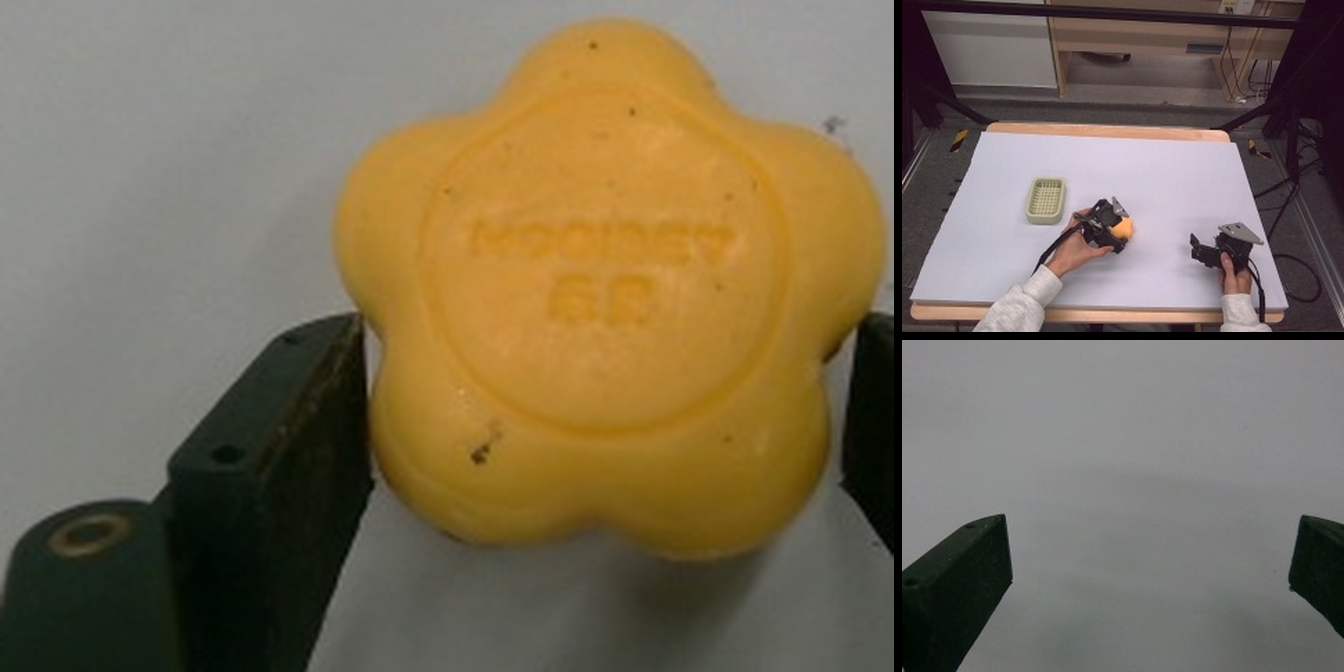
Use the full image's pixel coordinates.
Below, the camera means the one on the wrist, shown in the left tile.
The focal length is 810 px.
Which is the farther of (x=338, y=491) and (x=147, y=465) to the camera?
(x=147, y=465)

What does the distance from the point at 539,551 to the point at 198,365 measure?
0.192 ft

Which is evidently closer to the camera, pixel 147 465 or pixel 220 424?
pixel 220 424

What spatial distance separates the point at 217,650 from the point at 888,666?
0.277ft

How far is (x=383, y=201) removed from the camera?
0.09 m

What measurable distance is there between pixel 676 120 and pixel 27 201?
0.11 m

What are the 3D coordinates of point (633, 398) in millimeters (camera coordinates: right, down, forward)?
(19, 6, 81)

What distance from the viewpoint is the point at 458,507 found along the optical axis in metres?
0.09

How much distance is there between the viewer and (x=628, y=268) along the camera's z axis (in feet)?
0.27

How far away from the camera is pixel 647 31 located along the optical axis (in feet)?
0.31

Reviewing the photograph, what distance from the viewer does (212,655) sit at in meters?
0.07

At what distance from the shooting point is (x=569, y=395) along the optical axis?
0.269 feet

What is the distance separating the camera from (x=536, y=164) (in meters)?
0.09

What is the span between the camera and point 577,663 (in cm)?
10.8

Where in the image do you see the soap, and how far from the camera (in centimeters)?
[609, 287], 8.4 centimeters

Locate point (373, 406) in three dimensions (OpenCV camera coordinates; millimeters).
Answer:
(-7, 7, 79)

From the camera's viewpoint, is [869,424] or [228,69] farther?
[228,69]

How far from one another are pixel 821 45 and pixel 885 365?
0.06 m
